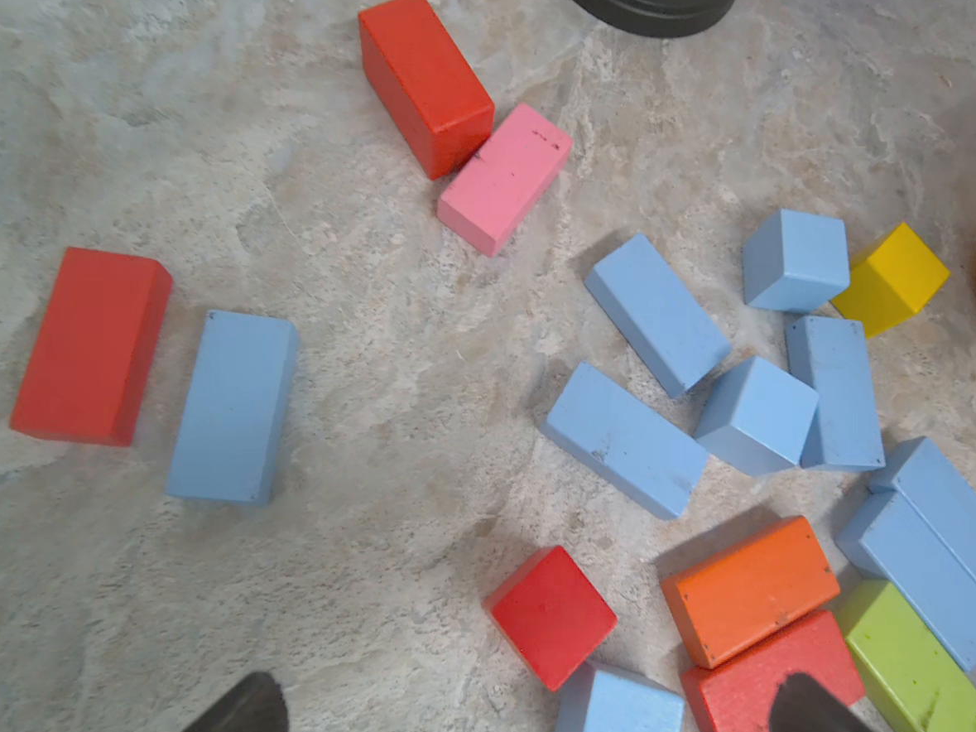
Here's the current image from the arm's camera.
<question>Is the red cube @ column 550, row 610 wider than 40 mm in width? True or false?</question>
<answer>false</answer>
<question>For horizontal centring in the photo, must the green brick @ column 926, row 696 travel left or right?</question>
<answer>left</answer>
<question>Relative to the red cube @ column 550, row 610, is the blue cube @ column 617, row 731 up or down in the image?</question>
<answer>down</answer>
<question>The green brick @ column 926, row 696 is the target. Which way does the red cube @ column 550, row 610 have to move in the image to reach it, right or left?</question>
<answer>right</answer>
